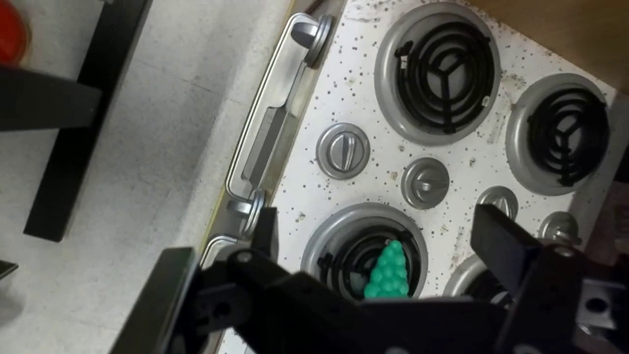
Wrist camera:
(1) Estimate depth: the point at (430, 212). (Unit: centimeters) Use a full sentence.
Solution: The camera sees the point at (430, 212) at a depth of 39 cm.
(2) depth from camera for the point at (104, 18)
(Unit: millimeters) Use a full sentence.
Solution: The point at (104, 18) sits 739 mm from the camera.
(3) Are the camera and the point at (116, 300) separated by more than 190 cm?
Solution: no
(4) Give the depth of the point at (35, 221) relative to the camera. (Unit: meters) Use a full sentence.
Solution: The point at (35, 221) lies at roughly 0.75 m from the camera.
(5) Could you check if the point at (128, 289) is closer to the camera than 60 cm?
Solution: no
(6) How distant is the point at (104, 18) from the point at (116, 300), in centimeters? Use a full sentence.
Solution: Measured point to point, the point at (116, 300) and the point at (104, 18) are 63 cm apart.
